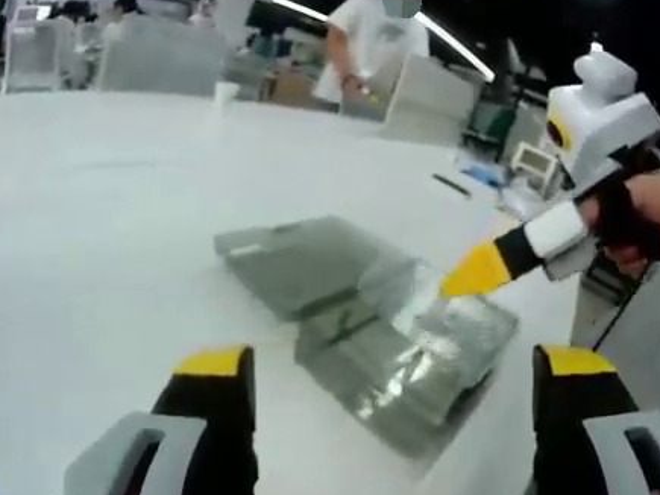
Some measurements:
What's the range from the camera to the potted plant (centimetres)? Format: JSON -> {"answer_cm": null}
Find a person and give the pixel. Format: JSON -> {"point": [384, 37]}
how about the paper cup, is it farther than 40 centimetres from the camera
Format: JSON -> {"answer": true}
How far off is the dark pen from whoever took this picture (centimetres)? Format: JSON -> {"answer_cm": 82.8}
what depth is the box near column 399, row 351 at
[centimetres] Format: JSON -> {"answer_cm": 26.2}
